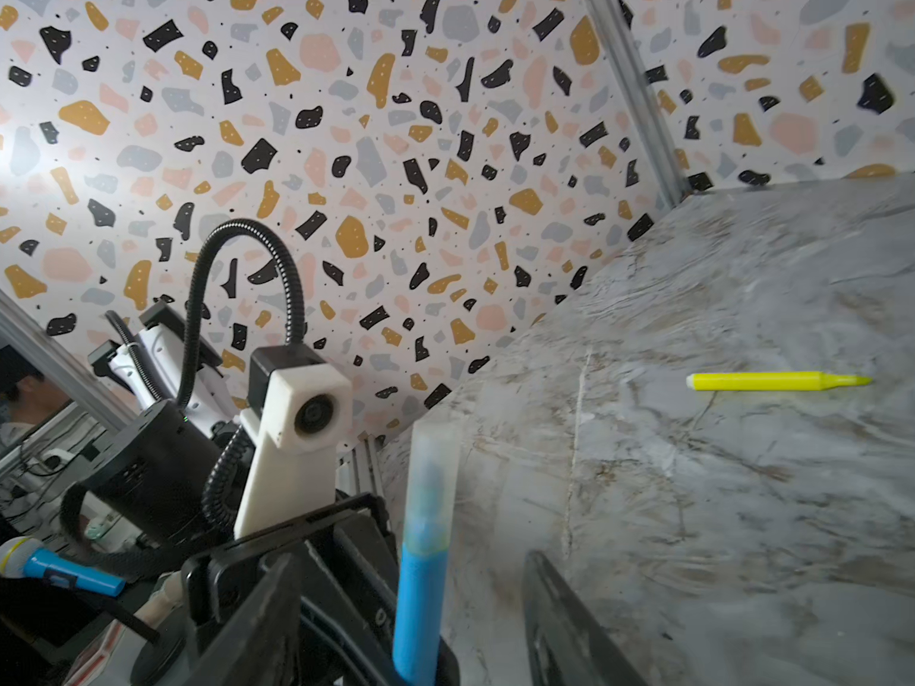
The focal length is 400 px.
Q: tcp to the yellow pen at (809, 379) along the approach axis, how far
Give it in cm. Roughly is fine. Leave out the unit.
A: 22
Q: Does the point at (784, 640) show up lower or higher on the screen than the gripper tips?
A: Lower
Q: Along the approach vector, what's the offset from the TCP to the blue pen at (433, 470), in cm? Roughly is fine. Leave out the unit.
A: 3
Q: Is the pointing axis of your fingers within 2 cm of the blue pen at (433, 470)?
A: Yes
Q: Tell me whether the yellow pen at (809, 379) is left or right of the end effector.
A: right
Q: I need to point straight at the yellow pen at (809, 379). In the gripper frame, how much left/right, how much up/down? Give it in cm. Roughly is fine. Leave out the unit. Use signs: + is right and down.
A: (34, 9)
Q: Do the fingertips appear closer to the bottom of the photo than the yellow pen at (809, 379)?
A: Yes
